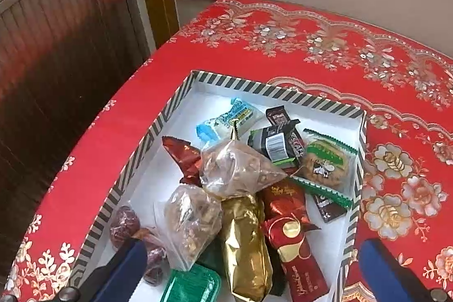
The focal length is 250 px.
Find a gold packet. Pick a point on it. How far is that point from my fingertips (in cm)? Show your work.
Where the fingertips would meet: at (251, 231), depth ≈ 13.1 cm
Gold packet: at (248, 250), depth ≈ 19.1 cm
Forward = object depth − fingertip depth = 19.1 − 13.1 = 6.0 cm
Right of the fingertips ≈ -0.3 cm
Down from the fingertips ≈ 3.1 cm
Distance = √(forward² + right² + down²) = √(6.0² + (-0.3)² + 3.1²) = 6.8 cm
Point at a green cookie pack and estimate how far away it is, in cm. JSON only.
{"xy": [328, 163], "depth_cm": 24.0}
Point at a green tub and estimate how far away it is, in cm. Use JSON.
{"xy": [190, 293], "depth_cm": 18.6}
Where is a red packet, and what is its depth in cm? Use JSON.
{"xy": [293, 237], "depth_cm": 20.2}
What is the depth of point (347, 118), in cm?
29.0
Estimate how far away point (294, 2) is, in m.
0.528
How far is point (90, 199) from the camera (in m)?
0.249
